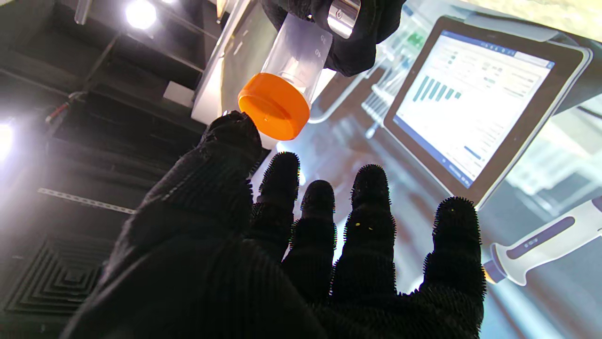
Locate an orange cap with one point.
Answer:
(273,106)

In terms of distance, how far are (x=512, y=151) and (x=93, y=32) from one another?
15.088 feet

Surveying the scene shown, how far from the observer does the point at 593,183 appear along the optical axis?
1.423 ft

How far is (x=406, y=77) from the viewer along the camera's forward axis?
0.815 meters

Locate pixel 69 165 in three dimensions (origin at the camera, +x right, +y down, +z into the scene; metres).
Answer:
(-1.938, -0.028, 2.146)

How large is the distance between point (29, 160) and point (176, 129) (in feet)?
4.305

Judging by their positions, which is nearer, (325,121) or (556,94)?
(556,94)

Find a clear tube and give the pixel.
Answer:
(301, 51)

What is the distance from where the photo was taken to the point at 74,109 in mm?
2533

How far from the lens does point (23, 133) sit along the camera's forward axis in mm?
2137

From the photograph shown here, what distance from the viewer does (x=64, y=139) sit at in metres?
2.284

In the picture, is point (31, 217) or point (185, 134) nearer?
point (31, 217)

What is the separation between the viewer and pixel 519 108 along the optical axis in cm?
55.7

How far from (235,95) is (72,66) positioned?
255.8cm

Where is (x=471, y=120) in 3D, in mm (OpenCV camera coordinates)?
(424, -117, 625)

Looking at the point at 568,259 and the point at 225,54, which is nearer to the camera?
the point at 568,259

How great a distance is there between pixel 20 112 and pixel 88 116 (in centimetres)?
48.4

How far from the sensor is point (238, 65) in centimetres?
191.0

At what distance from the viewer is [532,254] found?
46.2 cm
